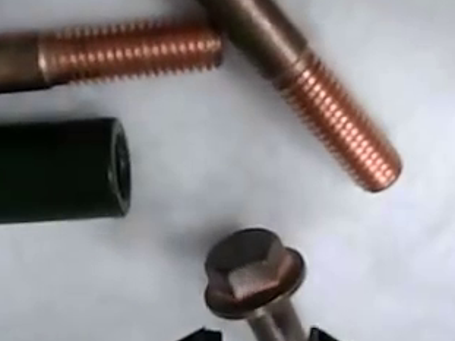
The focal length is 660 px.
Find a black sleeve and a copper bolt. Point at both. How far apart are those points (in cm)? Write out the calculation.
Black sleeve: at (22, 173), depth ~ 12.4 cm
Copper bolt: at (258, 277), depth ~ 13.6 cm
Offset in the image plane ~ 4.8 cm
Depth offset = 13.6 - 12.4 = 1.2 cm
Total distance = sqrt(offset in the image plane**2 + depth offset**2) = sqrt(4.8**2 + 1.2**2) = 4.9 cm
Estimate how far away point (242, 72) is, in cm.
13.6
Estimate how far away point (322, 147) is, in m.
0.14
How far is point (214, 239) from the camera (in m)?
0.15
